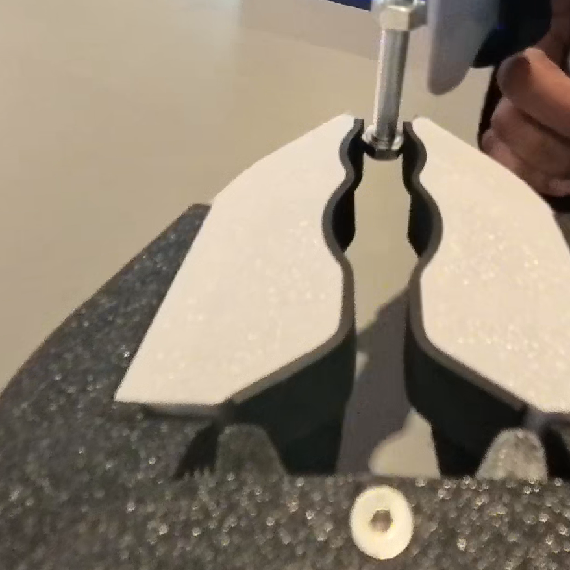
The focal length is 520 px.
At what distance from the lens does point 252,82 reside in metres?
0.353

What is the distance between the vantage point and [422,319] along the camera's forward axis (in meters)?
0.075

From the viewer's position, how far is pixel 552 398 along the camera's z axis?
2.54 inches

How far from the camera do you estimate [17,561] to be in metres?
0.063

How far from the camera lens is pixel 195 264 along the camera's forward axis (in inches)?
3.46

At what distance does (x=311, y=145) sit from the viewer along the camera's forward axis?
109 millimetres

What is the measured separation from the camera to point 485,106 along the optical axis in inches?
8.70

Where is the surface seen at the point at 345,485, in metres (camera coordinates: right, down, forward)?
(0.007, 0.019, 0.058)

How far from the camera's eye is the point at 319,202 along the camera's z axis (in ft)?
0.312

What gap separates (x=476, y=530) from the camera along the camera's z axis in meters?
0.053

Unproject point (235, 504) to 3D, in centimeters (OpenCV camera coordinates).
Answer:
(-0.4, 2.0, 5.9)
